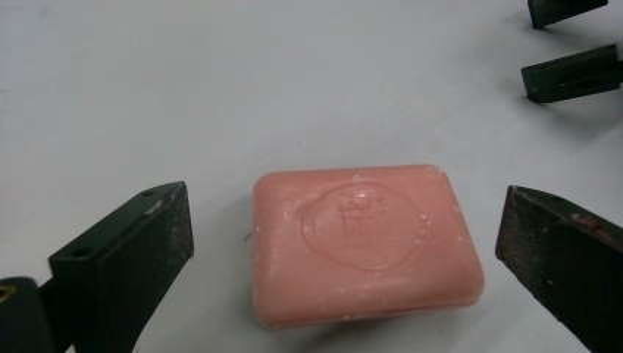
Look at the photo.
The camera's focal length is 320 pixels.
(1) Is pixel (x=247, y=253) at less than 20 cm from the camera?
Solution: Yes.
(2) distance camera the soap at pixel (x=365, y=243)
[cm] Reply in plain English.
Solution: From where the picture was taken, the soap at pixel (x=365, y=243) is about 10.3 cm away.
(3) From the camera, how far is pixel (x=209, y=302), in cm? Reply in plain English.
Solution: The distance from the camera to pixel (x=209, y=302) is 11.7 cm.
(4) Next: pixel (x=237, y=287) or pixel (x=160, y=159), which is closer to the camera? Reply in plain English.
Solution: Comparing how far pixel (x=237, y=287) and pixel (x=160, y=159) are from the camera, the nearer is pixel (x=237, y=287).
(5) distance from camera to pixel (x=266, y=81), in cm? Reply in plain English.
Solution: The distance between the camera and pixel (x=266, y=81) comes out to 17.9 cm.
